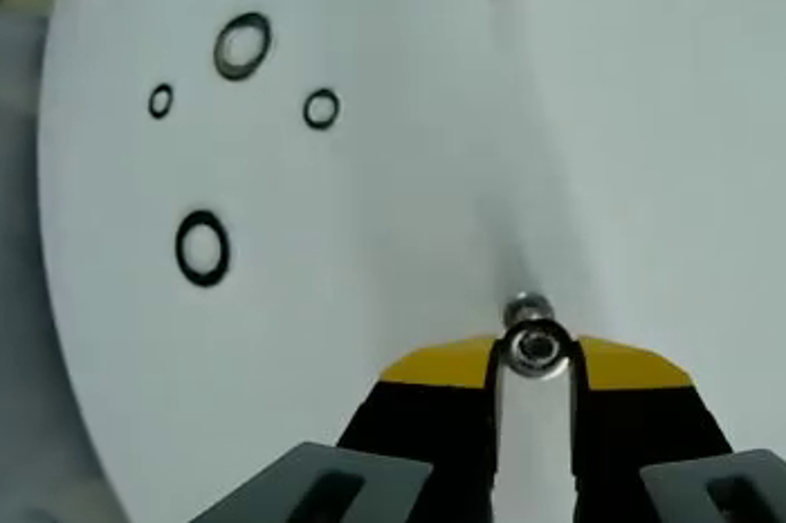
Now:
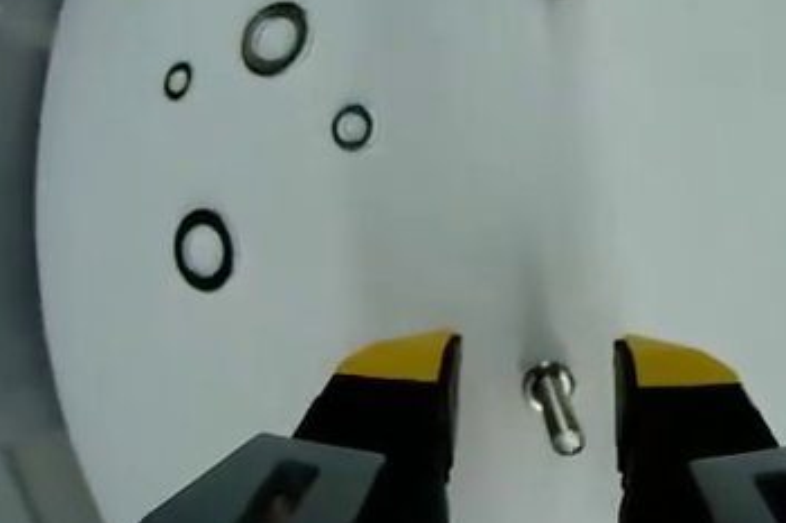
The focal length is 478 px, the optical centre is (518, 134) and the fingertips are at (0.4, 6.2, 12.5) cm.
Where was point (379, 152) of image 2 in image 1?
[347, 128]
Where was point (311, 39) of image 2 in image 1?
[275, 40]
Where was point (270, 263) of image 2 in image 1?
[264, 251]
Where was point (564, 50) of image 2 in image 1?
[502, 11]
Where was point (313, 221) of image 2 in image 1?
[297, 201]
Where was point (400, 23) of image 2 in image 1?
[352, 12]
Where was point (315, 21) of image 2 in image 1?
[276, 24]
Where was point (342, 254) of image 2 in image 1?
[327, 228]
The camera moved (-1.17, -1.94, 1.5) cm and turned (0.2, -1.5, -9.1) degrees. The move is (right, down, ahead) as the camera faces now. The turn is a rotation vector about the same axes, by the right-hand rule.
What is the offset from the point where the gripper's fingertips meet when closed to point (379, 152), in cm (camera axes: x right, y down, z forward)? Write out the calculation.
In image 1: (347, 128)
Lens distortion: small
Corrected for the turn = (347, 128) rotated by (-0.2, 1.5, 9.1) degrees = (364, 104)
Shift in y = 104 - 152 = -48 px
Pixels from centre = 104 - 134 = -30 px
Depth = (focal length * move down - pixels from centre * move ahead) / shift = (478 * (-1.94) - (-30) * 1.5) / (-48) = (-927.32 - (-45)) / (-48) = -882.32 / (-48) = 18.4 cm
Right of the camera = (x - centre x) * depth / focal length = (379 - 518) * 18.4 / 478 = -5.4 cm
Down from the camera = (y - centre y) * depth / focal length = (152 - 134) * 18.4 / 478 = 0.7 cm
Offset = (right, down, depth) - fingertips = (-5.4, 0.7, 18.4) - (0.4, 6.2, 12.5) = (-5.8, -5.5, 5.9) cm
Between the fingers? no
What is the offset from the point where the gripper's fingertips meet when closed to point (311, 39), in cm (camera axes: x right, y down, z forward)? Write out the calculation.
In image 1: (275, 40)
Lens distortion: too large to triangulate
Depth by eye ~ 18.7 cm
Right of the camera ~ -8.8 cm
Down from the camera ~ -4.0 cm
Offset = (right, down, depth) - fingertips = (-8.8, -4.0, 18.7) - (0.4, 6.2, 12.5) = (-9.2, -10.2, 6.2) cm
Between the fingers? no
